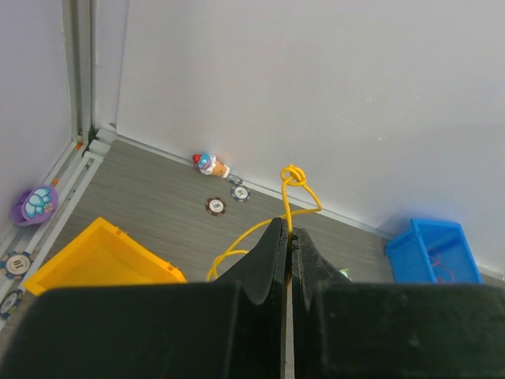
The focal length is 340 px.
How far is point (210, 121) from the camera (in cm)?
61.3
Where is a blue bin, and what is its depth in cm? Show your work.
Position in the image: (413, 253)
Edge pixels: (385, 251), (469, 251)
Size in the image = 469 - 385 = 84 px
Actual size ~ 18.6 cm
Distance from the camera = focal length * actual size / size in the image = 340 * 18.6 / 84 = 75.3 cm
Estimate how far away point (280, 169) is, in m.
0.696
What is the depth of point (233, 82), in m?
0.541
